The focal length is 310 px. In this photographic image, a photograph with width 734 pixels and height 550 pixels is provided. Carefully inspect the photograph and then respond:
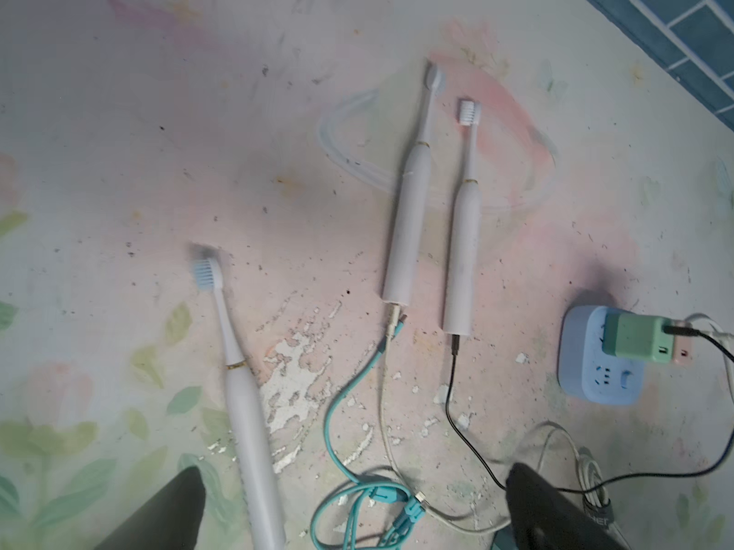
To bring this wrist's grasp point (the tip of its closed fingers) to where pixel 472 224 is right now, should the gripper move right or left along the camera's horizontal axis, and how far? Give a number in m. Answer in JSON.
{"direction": "right", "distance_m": 0.099}

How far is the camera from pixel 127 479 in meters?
0.203

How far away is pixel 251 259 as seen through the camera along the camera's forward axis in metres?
0.241

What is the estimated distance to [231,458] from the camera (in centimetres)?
22.7

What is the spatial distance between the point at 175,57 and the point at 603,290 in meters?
0.478

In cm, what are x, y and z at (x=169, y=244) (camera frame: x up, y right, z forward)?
(2.0, -14.5, 22.2)

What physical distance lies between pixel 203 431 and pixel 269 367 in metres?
0.064

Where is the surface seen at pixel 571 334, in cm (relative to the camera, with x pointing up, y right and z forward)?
(-6.1, 21.9, 33.8)

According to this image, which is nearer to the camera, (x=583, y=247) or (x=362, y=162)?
(x=362, y=162)

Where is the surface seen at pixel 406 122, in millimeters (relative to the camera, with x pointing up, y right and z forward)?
(131, 35, 297)

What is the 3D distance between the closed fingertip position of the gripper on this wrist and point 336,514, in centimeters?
21.2

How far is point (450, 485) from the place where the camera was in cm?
29.3

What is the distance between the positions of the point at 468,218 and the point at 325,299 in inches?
5.79

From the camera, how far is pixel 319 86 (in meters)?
0.269

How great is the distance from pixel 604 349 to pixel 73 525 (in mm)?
475

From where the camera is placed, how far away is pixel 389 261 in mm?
276

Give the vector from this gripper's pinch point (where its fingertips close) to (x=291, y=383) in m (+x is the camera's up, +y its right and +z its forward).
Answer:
(-0.028, -0.059, 0.155)

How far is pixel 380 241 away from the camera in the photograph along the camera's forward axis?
0.922 ft

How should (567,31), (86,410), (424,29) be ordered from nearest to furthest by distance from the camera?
(86,410)
(424,29)
(567,31)

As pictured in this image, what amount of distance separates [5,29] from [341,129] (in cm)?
22.4

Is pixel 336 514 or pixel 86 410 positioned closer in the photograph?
pixel 86 410

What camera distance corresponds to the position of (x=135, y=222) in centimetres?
21.6

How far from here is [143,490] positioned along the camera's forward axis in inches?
8.10

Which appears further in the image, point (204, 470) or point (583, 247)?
point (583, 247)

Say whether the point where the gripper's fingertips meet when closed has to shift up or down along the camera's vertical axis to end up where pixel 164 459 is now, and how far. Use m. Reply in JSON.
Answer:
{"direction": "down", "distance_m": 0.069}

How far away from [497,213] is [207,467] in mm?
339

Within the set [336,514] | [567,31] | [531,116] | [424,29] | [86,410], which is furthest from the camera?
[567,31]
